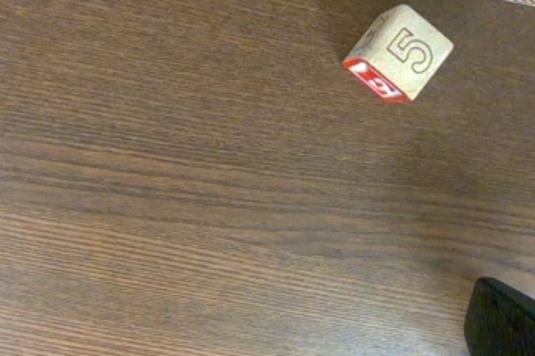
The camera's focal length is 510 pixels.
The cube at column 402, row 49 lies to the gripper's right.
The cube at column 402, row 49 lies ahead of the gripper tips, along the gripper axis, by 14.0 centimetres.
